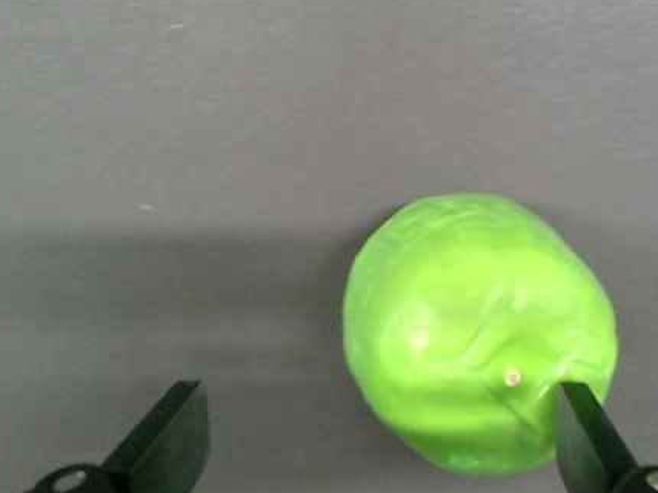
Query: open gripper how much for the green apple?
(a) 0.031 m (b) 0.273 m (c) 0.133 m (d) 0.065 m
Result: (d)
